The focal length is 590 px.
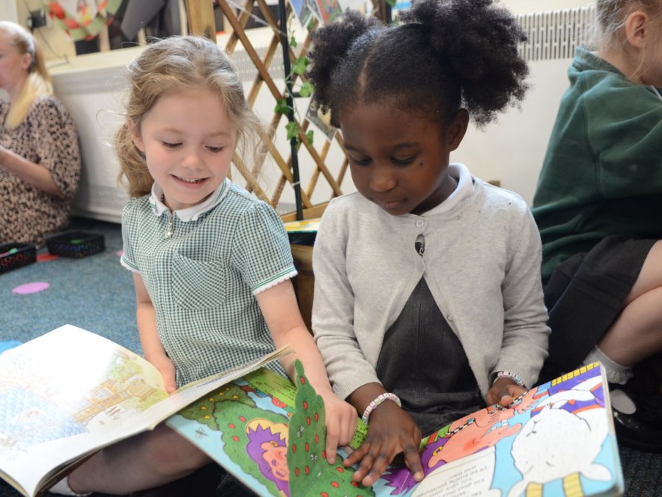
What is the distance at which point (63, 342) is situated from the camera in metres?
0.79

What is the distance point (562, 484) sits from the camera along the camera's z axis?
42 centimetres

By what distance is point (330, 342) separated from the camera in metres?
0.74

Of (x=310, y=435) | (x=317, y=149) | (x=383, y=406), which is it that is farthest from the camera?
(x=317, y=149)

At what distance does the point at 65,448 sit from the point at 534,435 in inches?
18.3

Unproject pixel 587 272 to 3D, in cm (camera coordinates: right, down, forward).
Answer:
(38, 4, 87)

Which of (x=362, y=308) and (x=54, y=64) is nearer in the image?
(x=362, y=308)

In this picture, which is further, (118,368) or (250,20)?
(250,20)

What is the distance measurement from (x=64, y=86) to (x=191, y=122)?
2.03m

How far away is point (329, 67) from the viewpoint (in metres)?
0.74

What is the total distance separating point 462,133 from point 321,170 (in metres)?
0.68

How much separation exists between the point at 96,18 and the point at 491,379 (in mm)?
2197

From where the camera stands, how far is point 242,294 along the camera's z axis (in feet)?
2.61

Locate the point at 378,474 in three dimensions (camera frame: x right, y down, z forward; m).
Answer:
(0.05, 0.22, 0.58)

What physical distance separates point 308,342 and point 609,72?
634mm

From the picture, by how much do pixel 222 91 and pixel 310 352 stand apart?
1.12 feet

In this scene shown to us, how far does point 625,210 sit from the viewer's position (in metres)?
0.93

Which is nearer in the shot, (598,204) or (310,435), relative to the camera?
(310,435)

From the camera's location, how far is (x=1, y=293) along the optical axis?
1732mm

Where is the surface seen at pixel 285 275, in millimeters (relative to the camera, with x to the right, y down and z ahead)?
(-58, 35, 760)

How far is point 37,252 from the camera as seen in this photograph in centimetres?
221

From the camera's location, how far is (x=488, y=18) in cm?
67

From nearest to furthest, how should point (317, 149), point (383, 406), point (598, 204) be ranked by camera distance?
point (383, 406) → point (598, 204) → point (317, 149)
